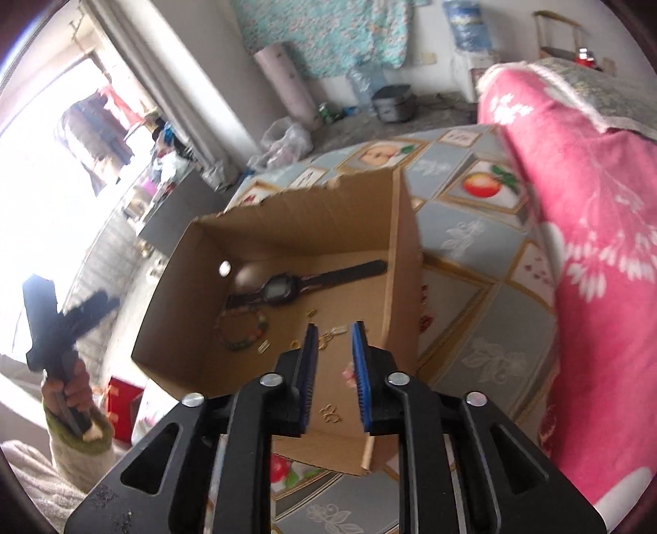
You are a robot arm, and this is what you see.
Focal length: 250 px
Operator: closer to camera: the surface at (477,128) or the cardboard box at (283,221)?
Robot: Pretty sure it's the cardboard box at (283,221).
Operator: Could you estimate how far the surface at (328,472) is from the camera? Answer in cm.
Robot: I'd say 16.8 cm.
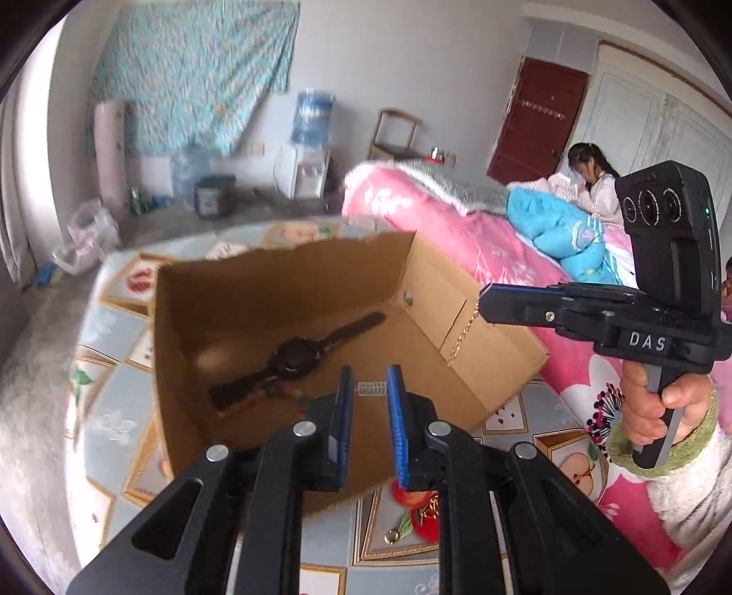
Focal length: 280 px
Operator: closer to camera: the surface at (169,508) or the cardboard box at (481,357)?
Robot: Pretty sure it's the surface at (169,508).
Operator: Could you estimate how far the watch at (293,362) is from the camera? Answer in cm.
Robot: I'd say 27.3 cm.
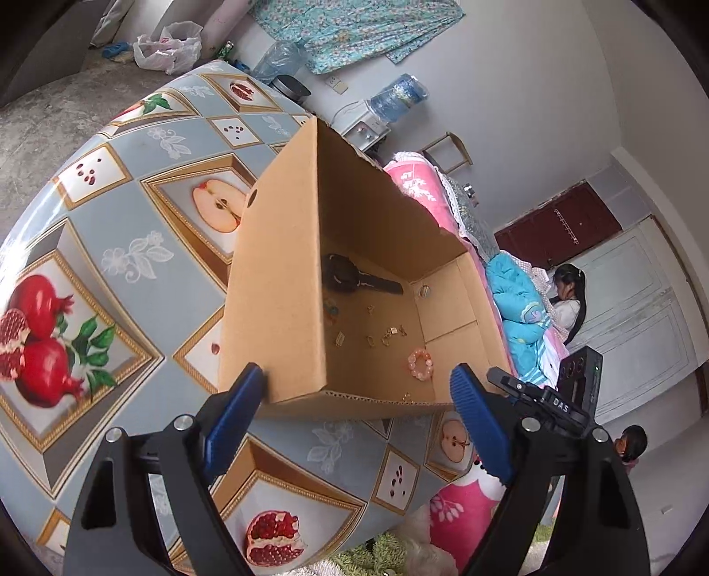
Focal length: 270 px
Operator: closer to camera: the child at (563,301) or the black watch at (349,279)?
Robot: Pretty sure it's the black watch.
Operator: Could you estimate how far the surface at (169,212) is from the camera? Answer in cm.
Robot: I'd say 17.7 cm.
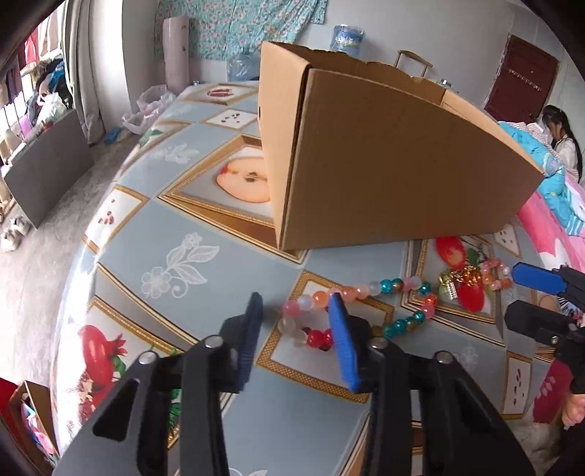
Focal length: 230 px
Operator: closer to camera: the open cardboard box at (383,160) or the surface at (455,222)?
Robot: Pretty sure it's the open cardboard box at (383,160).
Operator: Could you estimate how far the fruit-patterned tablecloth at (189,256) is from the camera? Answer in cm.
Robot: I'd say 13.7 cm.
